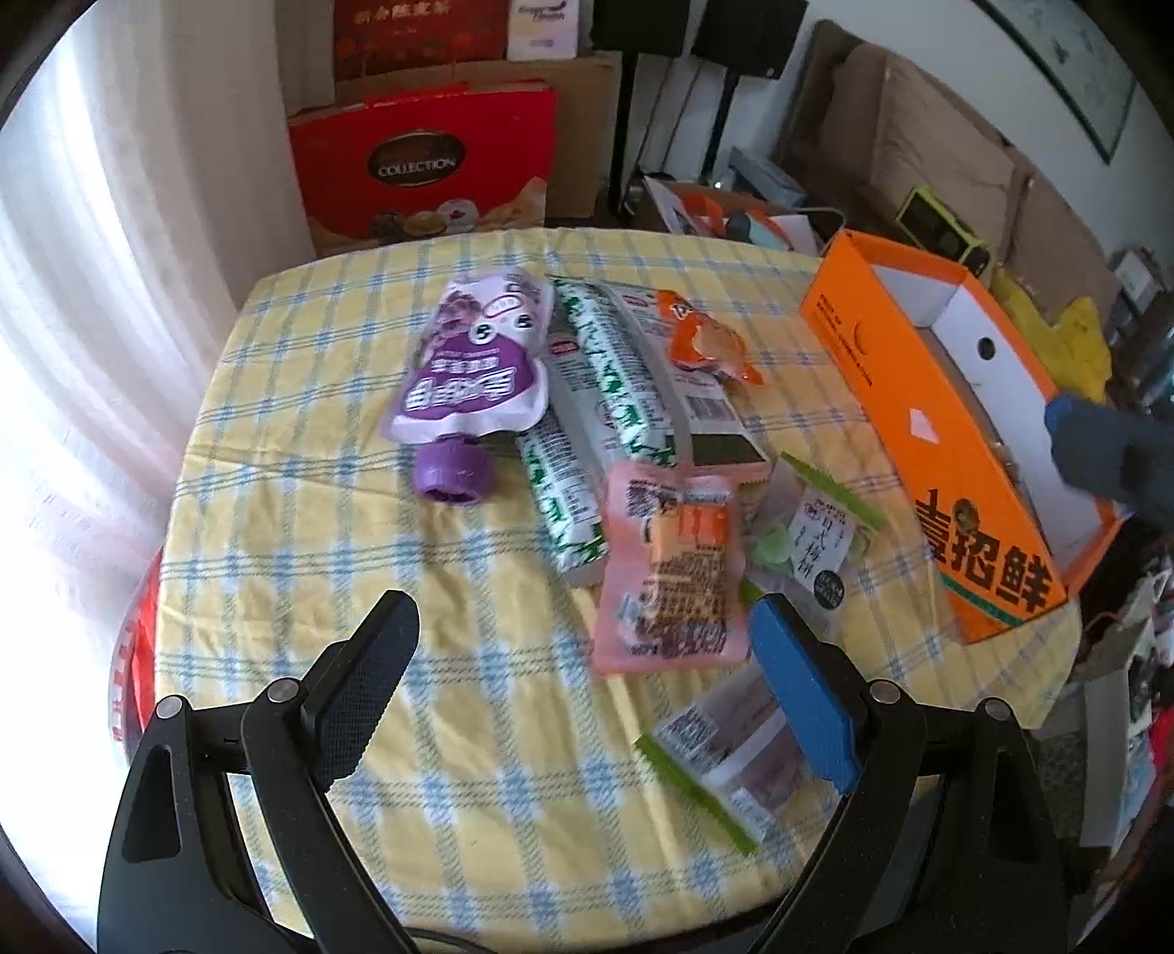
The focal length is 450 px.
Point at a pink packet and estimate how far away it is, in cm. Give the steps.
Location: (670, 607)
Edge pixels: (660, 468), (671, 668)
Span in pixels = sqrt((671 - 660)^2 + (668 - 468)^2) = 200 px
Real span ≈ 7.6 cm
Depth = focal length * real span / span in pixels = 450 * 7.6 / 200 = 17.1 cm
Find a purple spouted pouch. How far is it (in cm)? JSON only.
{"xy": [475, 382], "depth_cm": 18.9}
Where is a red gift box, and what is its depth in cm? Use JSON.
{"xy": [425, 164], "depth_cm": 41.9}
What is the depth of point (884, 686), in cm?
6.6
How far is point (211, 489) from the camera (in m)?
0.171
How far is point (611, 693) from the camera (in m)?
0.149
